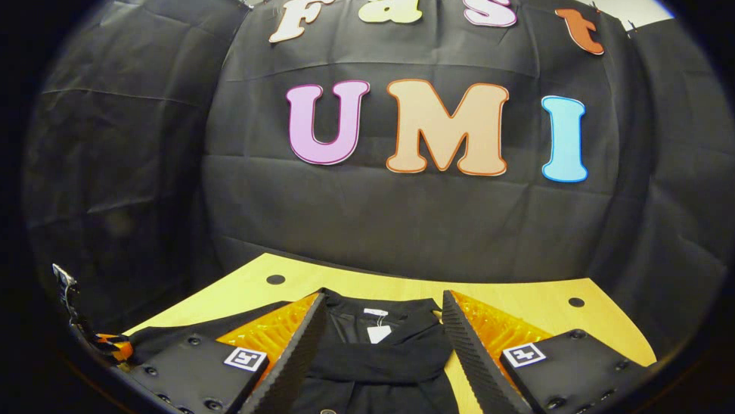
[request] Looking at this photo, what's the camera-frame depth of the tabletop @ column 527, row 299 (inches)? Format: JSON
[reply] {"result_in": 19.8}
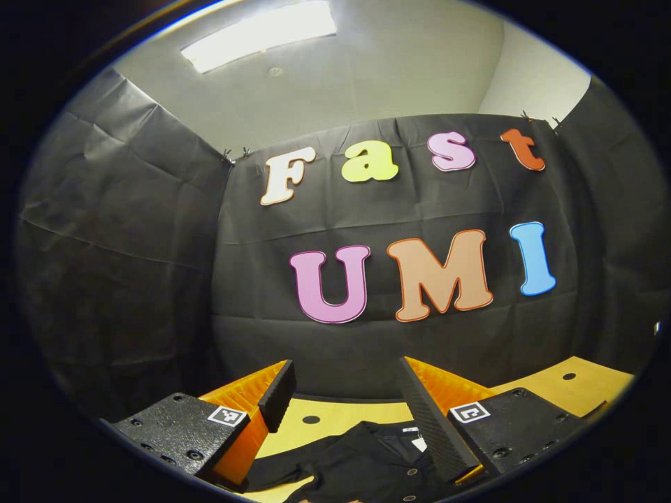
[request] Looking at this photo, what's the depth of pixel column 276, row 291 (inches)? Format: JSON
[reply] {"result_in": 30.9}
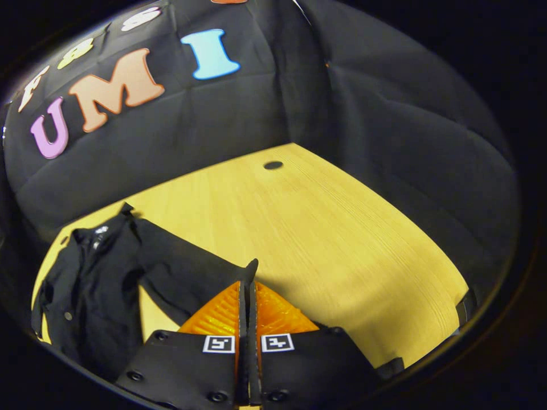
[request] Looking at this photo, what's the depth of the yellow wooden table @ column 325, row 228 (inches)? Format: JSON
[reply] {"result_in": 11.5}
